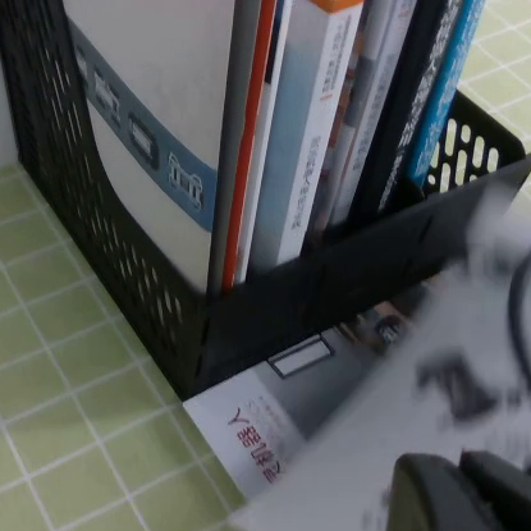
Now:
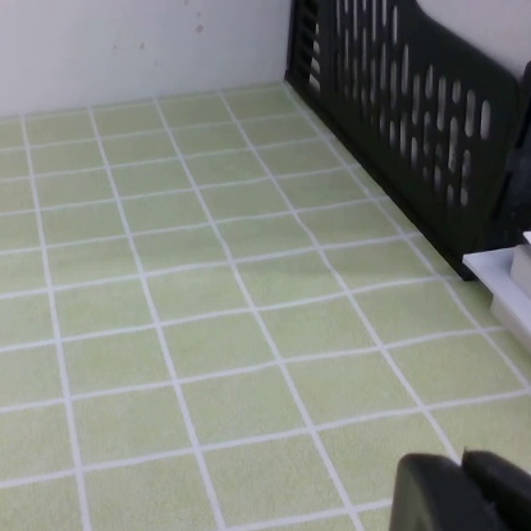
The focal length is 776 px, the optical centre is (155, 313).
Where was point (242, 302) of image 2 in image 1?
[17, 471]
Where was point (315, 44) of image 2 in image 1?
[39, 155]
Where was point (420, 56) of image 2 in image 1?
[123, 233]
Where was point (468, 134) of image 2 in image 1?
[169, 311]
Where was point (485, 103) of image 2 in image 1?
[177, 299]
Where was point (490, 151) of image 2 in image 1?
[185, 334]
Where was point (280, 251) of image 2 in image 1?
[41, 402]
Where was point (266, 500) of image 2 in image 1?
out of view
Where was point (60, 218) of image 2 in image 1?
out of view
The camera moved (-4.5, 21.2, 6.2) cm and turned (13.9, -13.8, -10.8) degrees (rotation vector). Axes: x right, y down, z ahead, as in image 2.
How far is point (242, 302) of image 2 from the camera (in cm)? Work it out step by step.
Match in image 1: (17, 471)
Lens distortion: small
Corrected for the turn = (17, 471) rotated by (-13.9, 13.8, 10.8) degrees = (154, 663)
Shift in y = 663 - 302 = 361 px
Pixels from centre = 663 - 313 = 350 px
Depth = (focal length * move down - pixels from centre * move ahead) / shift = (776 * 21.2 - 350 * 6.2) / 361 = (16451.2 - 2170) / 361 = 14281.2 / 361 = 39.6 cm
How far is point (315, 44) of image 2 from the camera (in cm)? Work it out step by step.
Match in image 1: (39, 155)
Lens distortion: small
Corrected for the turn = (39, 155) rotated by (-13.9, 13.8, 10.8) degrees = (241, 345)
Shift in y = 345 - 44 = 301 px
Pixels from centre = 345 - 313 = 32 px
Depth = (focal length * move down - pixels from centre * move ahead) / shift = (776 * 21.2 - 32 * 6.2) / 301 = (16451.2 - 198.4) / 301 = 16252.8 / 301 = 54.0 cm
